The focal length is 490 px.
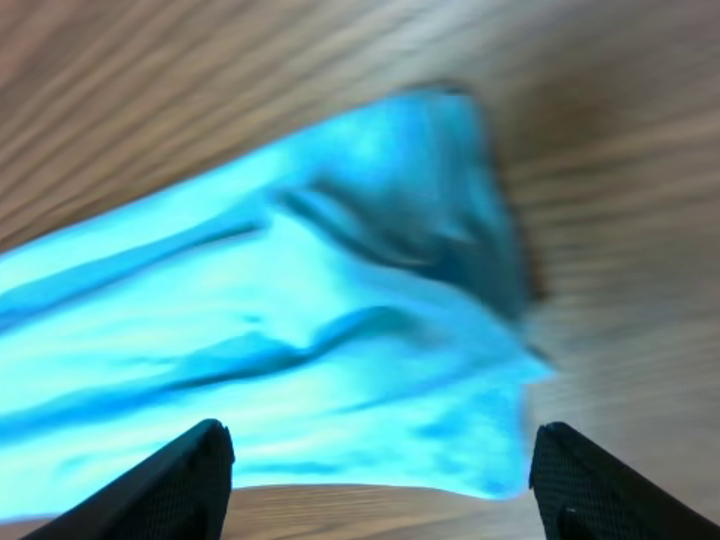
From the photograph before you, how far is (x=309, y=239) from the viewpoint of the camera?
7.69 inches

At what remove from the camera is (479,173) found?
167 millimetres

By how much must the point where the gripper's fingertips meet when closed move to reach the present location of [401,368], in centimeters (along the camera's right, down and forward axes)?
(1.4, 0.8, 11.6)

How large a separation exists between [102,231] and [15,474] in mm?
215

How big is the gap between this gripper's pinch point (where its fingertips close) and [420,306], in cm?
10.4

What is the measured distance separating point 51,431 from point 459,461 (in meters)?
0.239

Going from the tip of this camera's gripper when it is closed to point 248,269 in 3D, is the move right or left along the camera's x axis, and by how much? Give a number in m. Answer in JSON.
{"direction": "left", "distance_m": 0.051}

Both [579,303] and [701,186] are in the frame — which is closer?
[701,186]

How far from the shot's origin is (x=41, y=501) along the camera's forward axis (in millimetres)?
338

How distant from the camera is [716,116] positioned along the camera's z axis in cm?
14.1

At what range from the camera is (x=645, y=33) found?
138 millimetres

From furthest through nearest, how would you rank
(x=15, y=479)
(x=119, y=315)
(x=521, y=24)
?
(x=15, y=479) > (x=119, y=315) > (x=521, y=24)

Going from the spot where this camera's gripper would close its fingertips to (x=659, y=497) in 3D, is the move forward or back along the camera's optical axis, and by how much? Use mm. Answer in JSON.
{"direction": "back", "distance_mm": 33}

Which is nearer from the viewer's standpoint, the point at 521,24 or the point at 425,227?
the point at 521,24

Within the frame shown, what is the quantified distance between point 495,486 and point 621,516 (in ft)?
0.600

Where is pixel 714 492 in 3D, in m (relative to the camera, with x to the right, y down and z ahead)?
(0.150, 0.094, 0.197)

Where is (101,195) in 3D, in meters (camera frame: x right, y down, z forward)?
(-0.112, -0.032, 0.216)

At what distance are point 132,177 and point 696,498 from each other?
0.276 m

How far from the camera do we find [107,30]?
182 millimetres

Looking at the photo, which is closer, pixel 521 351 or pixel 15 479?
pixel 521 351

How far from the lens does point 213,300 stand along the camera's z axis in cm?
22.3

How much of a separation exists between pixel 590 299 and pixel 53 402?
28.8 centimetres

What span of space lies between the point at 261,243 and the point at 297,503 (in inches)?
6.13

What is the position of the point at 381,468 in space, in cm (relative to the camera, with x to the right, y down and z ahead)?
(1.1, 9.9, 24.2)

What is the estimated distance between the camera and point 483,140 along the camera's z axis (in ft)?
0.534

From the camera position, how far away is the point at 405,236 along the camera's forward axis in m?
0.184

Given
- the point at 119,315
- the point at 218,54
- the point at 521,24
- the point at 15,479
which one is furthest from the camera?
the point at 15,479
